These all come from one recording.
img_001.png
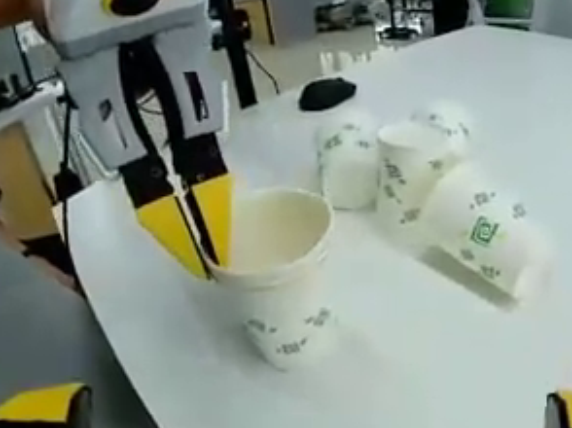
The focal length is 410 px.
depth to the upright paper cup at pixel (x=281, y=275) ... 197 millimetres
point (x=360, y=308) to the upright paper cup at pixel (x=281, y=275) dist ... 106 millimetres
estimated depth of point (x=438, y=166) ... 287 millimetres
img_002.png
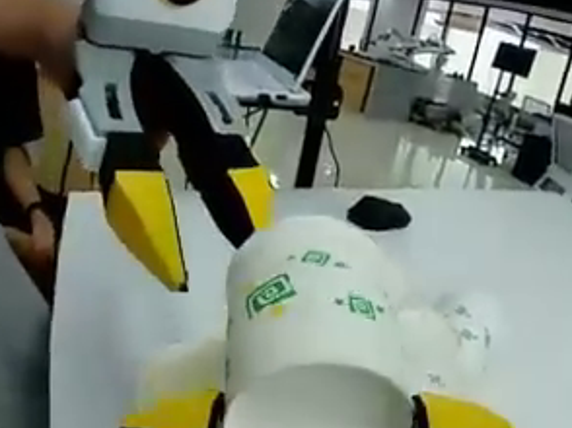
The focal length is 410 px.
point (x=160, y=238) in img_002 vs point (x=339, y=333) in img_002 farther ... Point (x=160, y=238) in img_002
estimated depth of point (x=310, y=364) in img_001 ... 249 millimetres
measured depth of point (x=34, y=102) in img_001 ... 1530 millimetres
